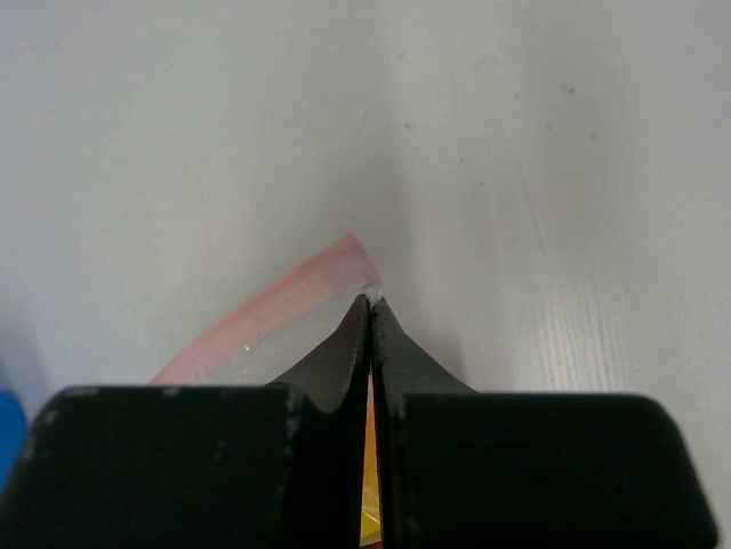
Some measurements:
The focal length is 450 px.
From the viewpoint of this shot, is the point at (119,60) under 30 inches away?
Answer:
Yes.
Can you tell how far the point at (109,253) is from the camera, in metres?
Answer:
0.412 metres.
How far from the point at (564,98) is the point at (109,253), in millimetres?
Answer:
418 millimetres.
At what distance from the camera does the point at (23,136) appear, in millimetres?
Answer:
445 millimetres.
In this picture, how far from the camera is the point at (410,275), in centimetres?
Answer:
34.9 centimetres.
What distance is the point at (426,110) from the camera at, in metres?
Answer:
0.356 metres.
